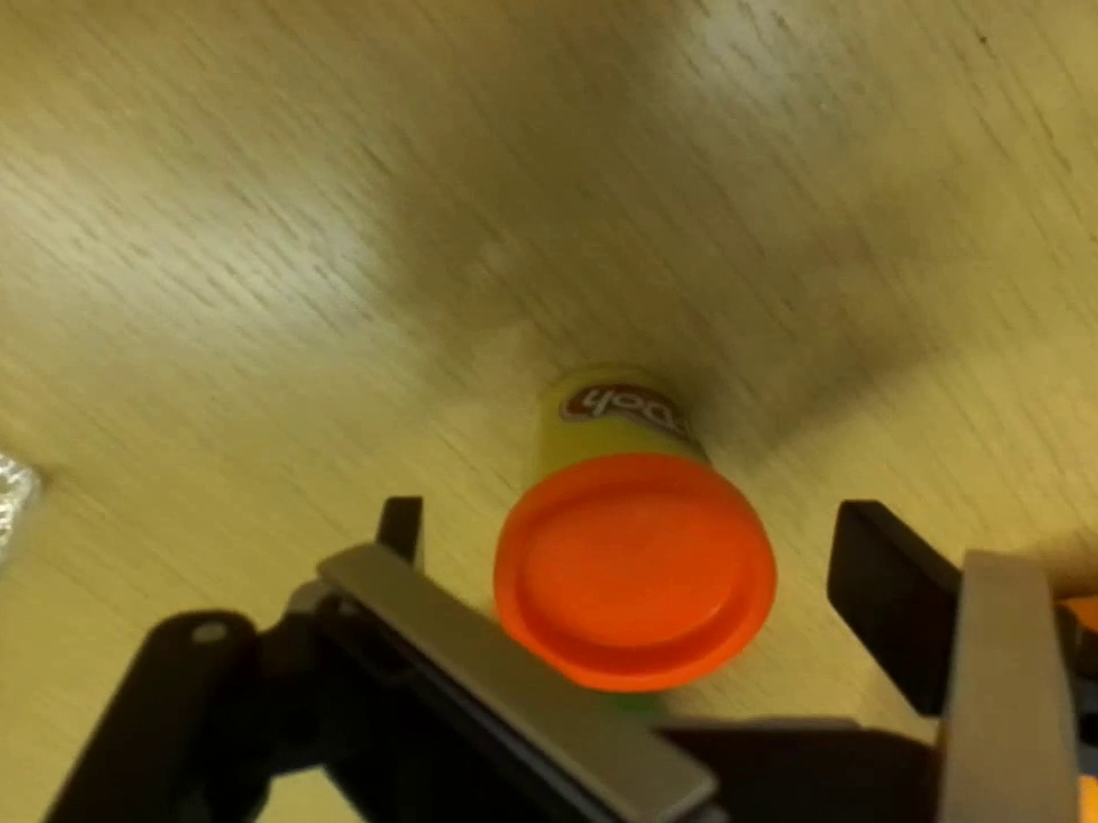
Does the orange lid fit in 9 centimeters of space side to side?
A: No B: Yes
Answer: B
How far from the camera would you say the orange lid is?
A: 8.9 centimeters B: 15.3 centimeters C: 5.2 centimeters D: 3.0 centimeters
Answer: B
